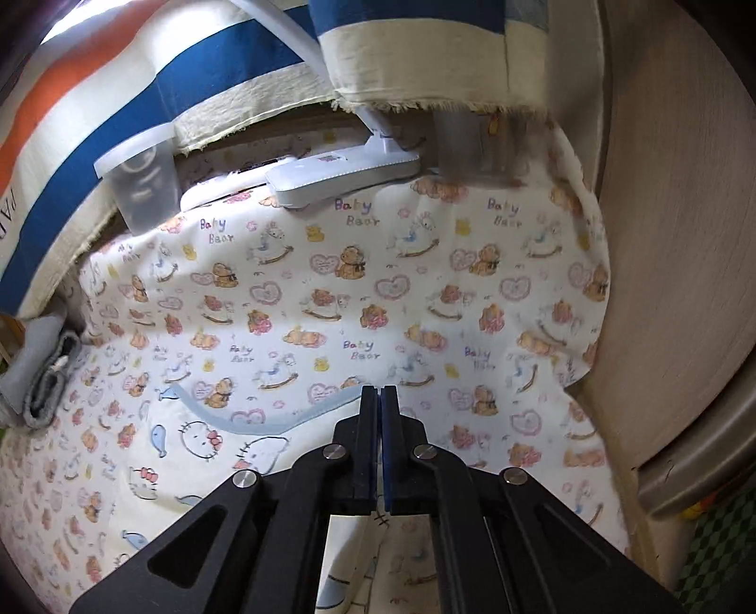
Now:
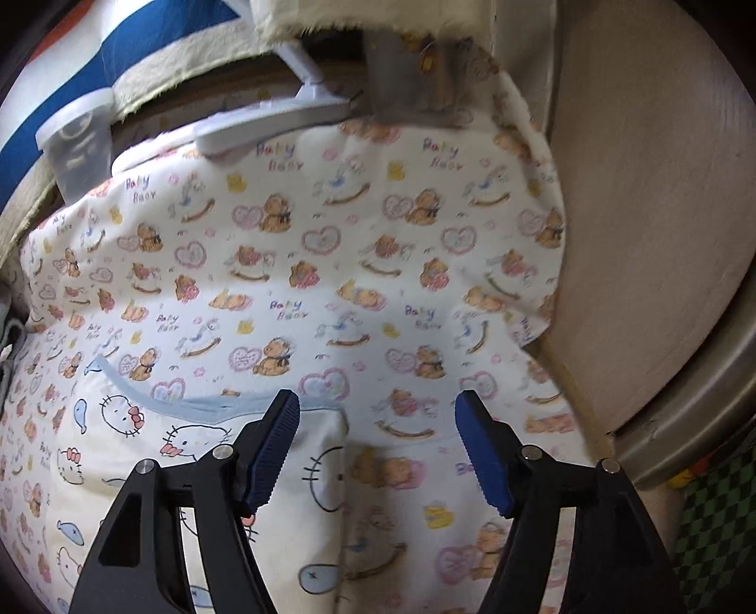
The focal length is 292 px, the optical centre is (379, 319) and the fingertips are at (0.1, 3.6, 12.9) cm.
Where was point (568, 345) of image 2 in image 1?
[605, 388]
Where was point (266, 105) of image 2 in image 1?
[339, 156]
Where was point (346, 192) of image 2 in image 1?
[418, 247]
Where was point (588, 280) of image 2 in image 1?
[626, 331]
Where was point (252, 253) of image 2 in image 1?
[326, 296]
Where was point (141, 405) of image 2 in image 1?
[219, 428]
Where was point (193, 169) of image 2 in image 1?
[272, 218]
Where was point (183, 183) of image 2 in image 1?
[261, 230]
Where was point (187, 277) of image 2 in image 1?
[261, 312]
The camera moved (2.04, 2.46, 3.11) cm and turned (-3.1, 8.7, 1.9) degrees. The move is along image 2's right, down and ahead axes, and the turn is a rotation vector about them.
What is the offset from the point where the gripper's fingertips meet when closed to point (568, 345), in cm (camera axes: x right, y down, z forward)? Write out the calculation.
Same point in image 1: (605, 388)
Lens distortion: too large to triangulate
Depth ≈ 21.5 cm
Right of the camera ≈ 16.6 cm
Down from the camera ≈ 2.3 cm
From the fingertips = (right, down, depth) - fingertips = (16.6, 2.3, 21.5) - (0.1, 3.6, 12.9) = (16.5, -1.3, 8.6) cm
Between the fingers? no
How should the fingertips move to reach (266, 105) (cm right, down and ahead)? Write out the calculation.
Same point in image 1: (339, 156)
Lens distortion: too large to triangulate
Depth ≈ 17.6 cm
Right of the camera ≈ -9.2 cm
Down from the camera ≈ -17.4 cm
From the fingertips = (right, down, depth) - fingertips = (-9.2, -17.4, 17.6) - (0.1, 3.6, 12.9) = (-9.3, -21.0, 4.7) cm
Between the fingers? no
